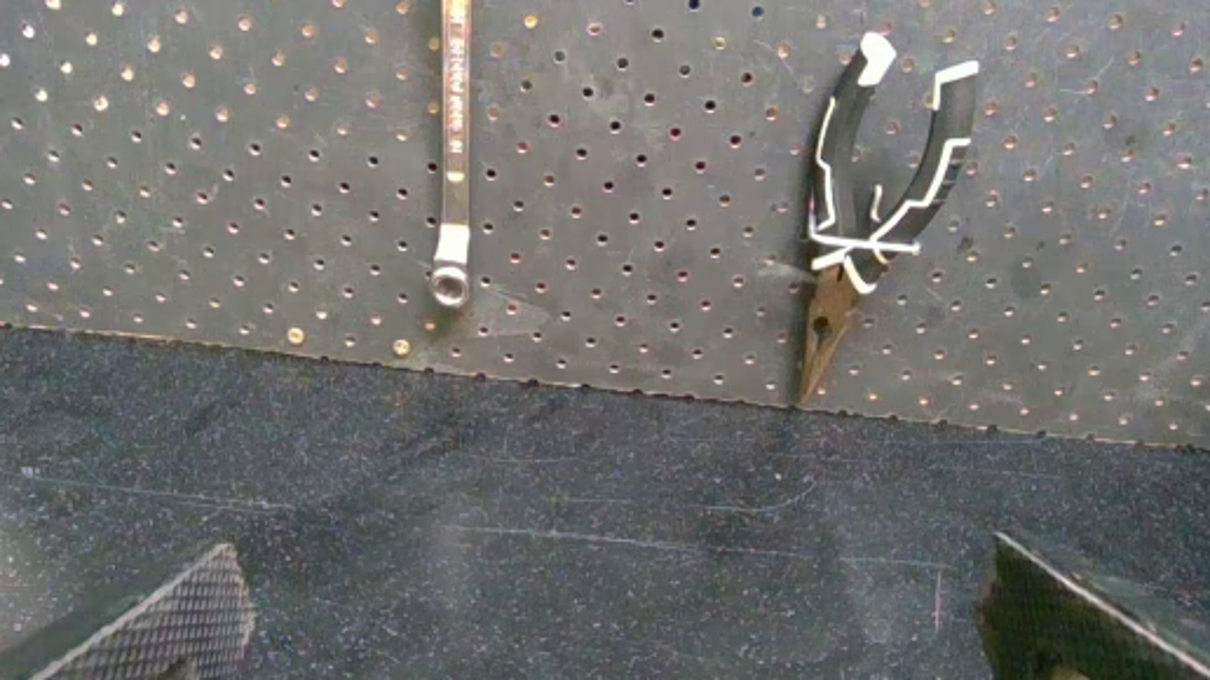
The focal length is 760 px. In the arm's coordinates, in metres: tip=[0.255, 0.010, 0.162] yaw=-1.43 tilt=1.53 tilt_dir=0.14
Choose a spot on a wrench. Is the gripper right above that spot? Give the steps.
Wrench: pixel (456, 92)
Going straight down, the gripper lands: below the picture
Gap right in the picture ≈ -0.074 m
Gap up in the picture ≈ 0.244 m
Picture right, in the arm's axes = (cos(yaw), sin(yaw)) = (cos(-1.43), sin(-1.43)) = (0.140, -0.990)
Picture up, in the arm's axes = (-sin(yaw), cos(yaw)) = (0.990, 0.140)
Move = gap right × picture right + gap up × picture up = -0.074 × (0.140, -0.990) + 0.244 × (0.990, 0.140) = (0.231, 0.107) m
Target = tip + move = (0.255, 0.010) + (0.231, 0.107) = (0.486, 0.117) m
Length of the move = √(0.231² + 0.107²) = 0.255 m
Lined up (within 0.02 m)? 0.255 ≥ 0.02, so no
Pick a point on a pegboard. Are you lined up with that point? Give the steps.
Pegboard: pixel (139, 160)
Going straight down, the gripper lands: below the picture
Gap right in the picture ≈ -0.216 m
Gap up in the picture ≈ 0.246 m
Picture right, in the arm's axes = (cos(yaw), sin(yaw)) = (cos(-1.43), sin(-1.43)) = (0.140, -0.990)
Picture up, in the arm's axes = (-sin(yaw), cos(yaw)) = (0.990, 0.140)
Move = gap right × picture right + gap up × picture up = -0.216 × (0.140, -0.990) + 0.246 × (0.990, 0.140) = (0.213, 0.248) m
Target = tip + move = (0.255, 0.010) + (0.213, 0.248) = (0.468, 0.258) m
Length of the move = √(0.213² + 0.248²) = 0.327 m
Lined up (within 0.02 m)? 0.327 ≥ 0.02, so no
